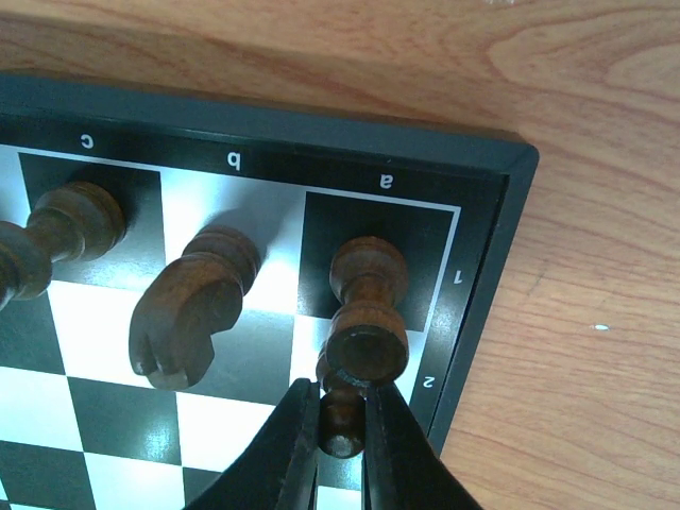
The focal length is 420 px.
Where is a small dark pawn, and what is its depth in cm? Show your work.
Pixel: (341, 427)
Edges: (342, 390), (342, 458)
Apparent size = 458 - 390 = 68 px
Physical size ≈ 1.3 cm
Distance = focal length × physical size / apparent size = 420 × 1.3 / 68 = 8.0 cm
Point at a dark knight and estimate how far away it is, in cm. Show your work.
Pixel: (197, 302)
Edges: (152, 282), (229, 329)
Apparent size = √((229 - 152)² + (329 - 282)²) = 90 px
Physical size ≈ 1.6 cm
Distance = focal length × physical size / apparent size = 420 × 1.6 / 90 = 7.5 cm
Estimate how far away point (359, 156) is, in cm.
8.4
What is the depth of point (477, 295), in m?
0.097
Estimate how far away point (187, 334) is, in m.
0.066
